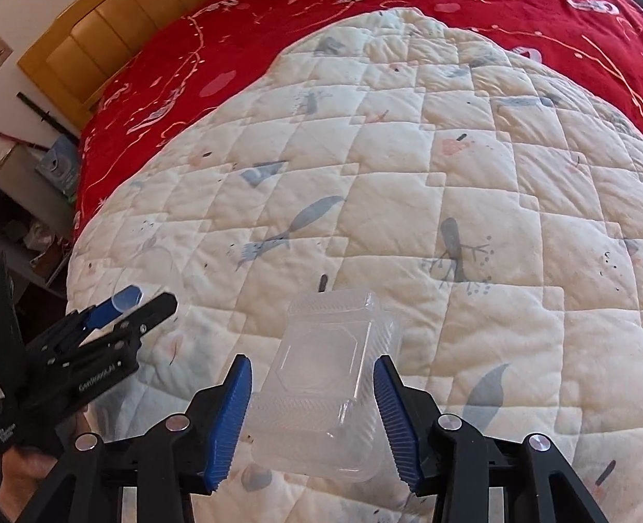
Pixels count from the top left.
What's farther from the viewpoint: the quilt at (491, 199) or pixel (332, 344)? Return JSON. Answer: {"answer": "quilt at (491, 199)"}
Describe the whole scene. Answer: A pale quilt with leaf-like prints is spread on a bed over red patterned bedding, with a wooden headboard at the upper left. A clear plastic container rests on the quilt between two blue-padded gripper fingers. Another black gripper with a blue tip reaches in from the left, near a hand.
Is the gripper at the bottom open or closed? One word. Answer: Open
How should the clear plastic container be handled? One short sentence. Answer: Grip it gently by its sides so the thin plastic doesn't crush.
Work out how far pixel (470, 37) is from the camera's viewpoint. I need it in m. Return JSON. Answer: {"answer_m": 0.353}
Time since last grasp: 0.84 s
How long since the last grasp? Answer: 0.84 s
